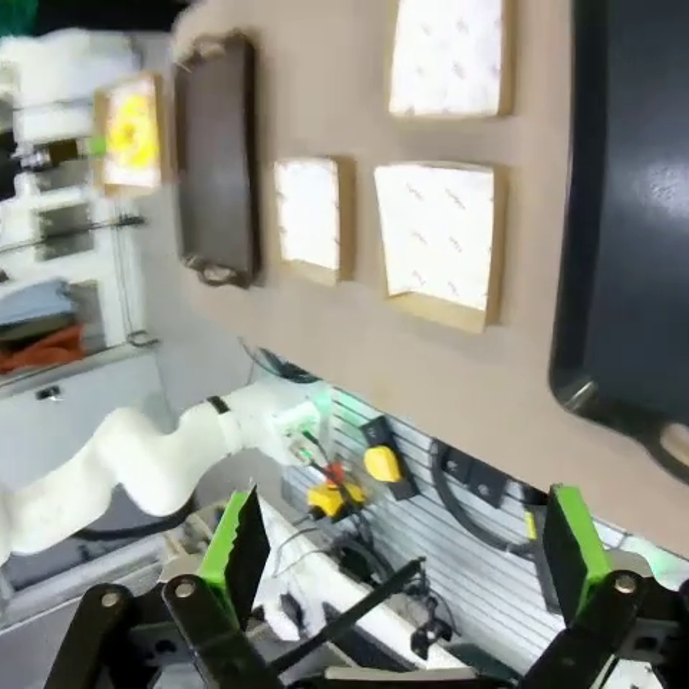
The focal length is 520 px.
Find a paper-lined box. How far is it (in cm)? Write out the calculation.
Location: (441, 208)
Edges: (440, 164), (440, 322)
Apparent span = 322 - 164 = 158 px
True span ≈ 14.7 cm
Depth = focal length × true span / apparent span = 520 × 14.7 / 158 = 48.4 cm
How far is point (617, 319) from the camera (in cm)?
37.3
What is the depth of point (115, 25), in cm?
189.8
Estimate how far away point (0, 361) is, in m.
2.979
